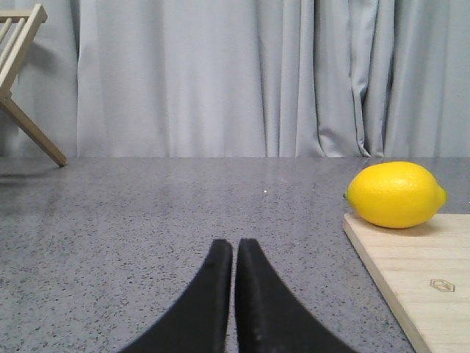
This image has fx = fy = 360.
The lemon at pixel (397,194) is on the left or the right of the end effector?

Right

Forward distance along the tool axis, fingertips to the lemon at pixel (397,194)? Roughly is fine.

Roughly 8 in

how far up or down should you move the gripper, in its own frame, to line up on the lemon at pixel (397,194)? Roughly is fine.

Down 3 in

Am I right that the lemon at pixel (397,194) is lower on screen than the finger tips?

No

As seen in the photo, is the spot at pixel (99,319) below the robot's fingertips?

Yes

